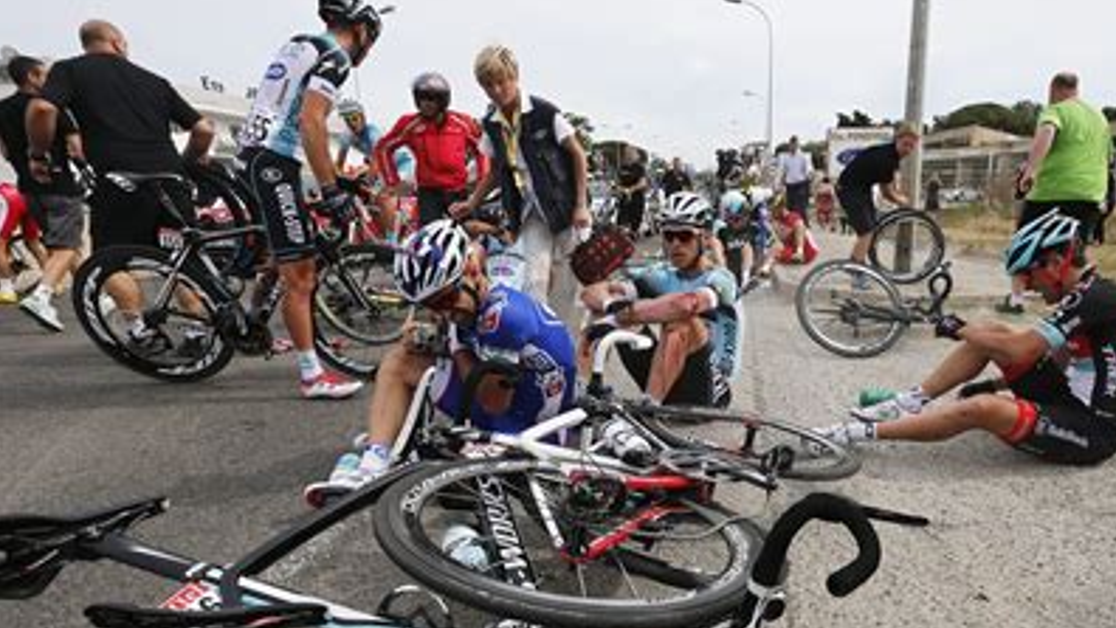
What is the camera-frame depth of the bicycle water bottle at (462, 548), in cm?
181.0
